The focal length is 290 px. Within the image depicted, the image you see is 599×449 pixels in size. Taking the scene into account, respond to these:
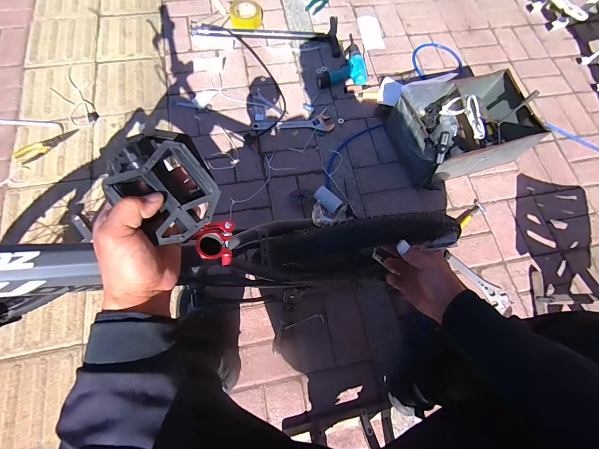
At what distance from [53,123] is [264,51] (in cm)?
76.8

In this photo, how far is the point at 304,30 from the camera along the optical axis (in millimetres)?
1190

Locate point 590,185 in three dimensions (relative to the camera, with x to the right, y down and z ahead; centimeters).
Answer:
(103.3, -13.9, 103.9)

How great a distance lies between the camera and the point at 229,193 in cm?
93.3

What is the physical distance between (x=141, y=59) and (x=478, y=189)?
1.289 m

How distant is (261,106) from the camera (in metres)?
1.048

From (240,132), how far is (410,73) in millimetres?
715

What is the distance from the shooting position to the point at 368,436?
68.8 centimetres

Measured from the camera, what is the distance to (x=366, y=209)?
0.954 metres

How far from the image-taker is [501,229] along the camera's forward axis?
96.0cm

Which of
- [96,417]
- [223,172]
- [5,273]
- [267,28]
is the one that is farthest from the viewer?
[267,28]

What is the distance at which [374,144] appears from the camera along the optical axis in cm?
103.4

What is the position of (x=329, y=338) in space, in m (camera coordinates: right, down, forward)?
(0.084, 0.319, 0.816)

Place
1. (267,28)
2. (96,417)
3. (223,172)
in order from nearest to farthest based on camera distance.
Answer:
(96,417), (223,172), (267,28)

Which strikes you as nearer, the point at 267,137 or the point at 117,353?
the point at 117,353

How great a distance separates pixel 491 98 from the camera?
1.039 meters

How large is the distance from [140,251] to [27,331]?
78.5 cm

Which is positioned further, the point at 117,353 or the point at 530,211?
the point at 530,211

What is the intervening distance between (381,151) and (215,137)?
57.6 cm

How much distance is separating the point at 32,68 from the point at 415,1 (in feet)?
4.954

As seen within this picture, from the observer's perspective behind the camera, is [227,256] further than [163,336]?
Yes

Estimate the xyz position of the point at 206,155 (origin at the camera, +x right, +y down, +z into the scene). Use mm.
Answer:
(-305, -227, 964)

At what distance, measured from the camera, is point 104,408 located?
237 mm
